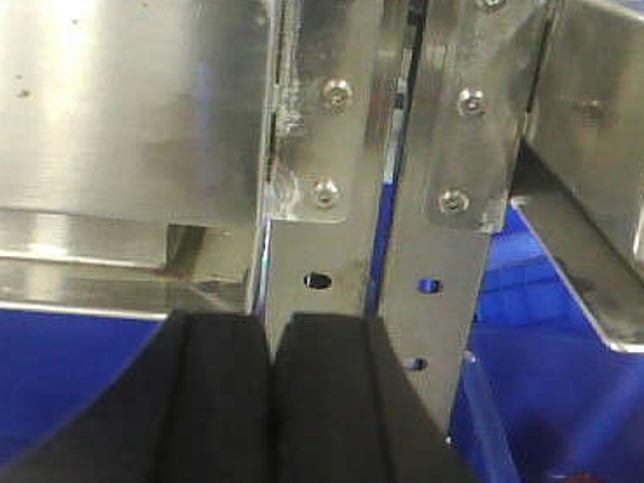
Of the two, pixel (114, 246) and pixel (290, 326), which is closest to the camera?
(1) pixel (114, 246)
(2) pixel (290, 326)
2
